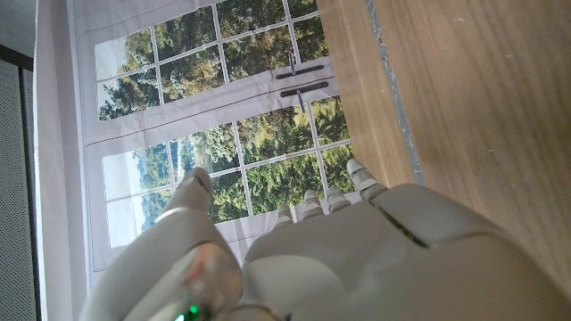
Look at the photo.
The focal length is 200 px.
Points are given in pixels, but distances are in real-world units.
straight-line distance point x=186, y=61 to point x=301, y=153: 406 mm
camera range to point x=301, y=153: 502 mm
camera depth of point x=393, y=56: 219 mm
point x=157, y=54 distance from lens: 579 mm
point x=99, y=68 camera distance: 601 mm
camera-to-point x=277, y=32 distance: 537 mm
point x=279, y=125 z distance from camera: 510 mm
